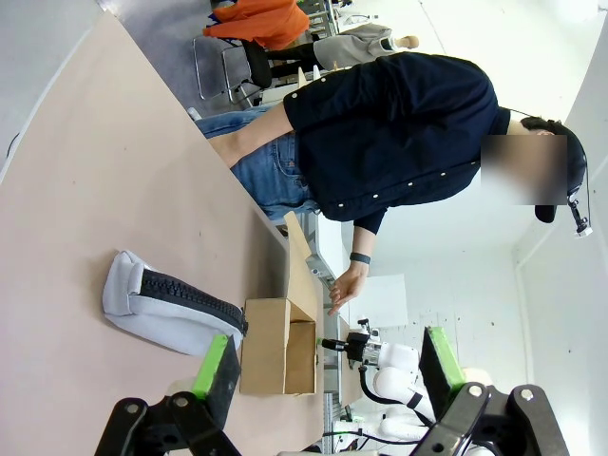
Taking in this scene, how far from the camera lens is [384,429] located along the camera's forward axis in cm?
182.1

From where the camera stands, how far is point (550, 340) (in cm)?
242.8

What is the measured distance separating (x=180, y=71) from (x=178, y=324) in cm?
215.7

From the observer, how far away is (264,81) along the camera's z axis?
7.417 ft

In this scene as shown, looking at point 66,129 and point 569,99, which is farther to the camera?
point 569,99

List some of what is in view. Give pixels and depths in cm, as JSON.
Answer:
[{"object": "grey zippered pouch", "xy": [162, 308], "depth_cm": 31.0}]

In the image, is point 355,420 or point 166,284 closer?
point 166,284

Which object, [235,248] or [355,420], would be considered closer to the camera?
[235,248]

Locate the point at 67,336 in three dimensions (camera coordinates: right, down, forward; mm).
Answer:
(-225, 98, 262)

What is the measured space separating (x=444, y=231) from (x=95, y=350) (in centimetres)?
316.2

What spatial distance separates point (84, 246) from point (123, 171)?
4.36 inches

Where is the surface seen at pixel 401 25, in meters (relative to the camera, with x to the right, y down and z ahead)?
(0.811, -1.740, 2.437)

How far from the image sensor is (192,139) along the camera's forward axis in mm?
523

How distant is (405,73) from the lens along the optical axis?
667 mm

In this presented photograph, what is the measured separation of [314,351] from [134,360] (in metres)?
0.540

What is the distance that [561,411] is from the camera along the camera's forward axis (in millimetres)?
2045

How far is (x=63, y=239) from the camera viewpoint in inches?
10.79

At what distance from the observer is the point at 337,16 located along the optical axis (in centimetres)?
264.1
